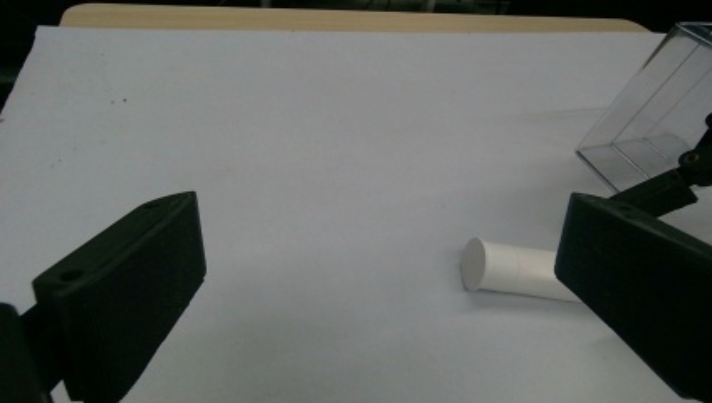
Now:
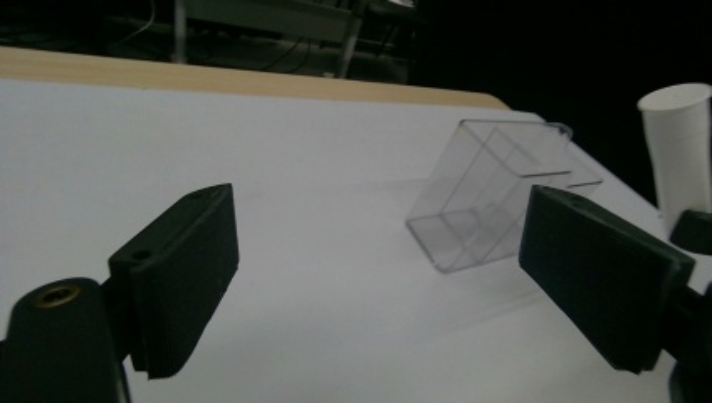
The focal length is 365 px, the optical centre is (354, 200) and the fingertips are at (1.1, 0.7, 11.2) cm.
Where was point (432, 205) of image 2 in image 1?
[605, 134]
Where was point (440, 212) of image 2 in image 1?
[612, 141]
